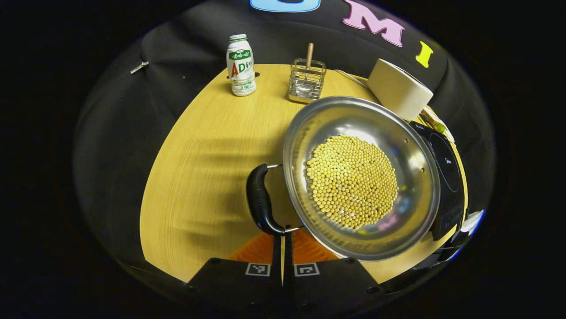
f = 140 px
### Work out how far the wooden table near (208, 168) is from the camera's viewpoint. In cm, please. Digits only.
20.9

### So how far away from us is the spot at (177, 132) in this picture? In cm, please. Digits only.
23.7

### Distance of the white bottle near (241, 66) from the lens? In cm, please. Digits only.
22.9

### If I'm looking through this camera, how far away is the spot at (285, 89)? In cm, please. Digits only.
34.8

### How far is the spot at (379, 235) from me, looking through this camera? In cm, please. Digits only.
15.6

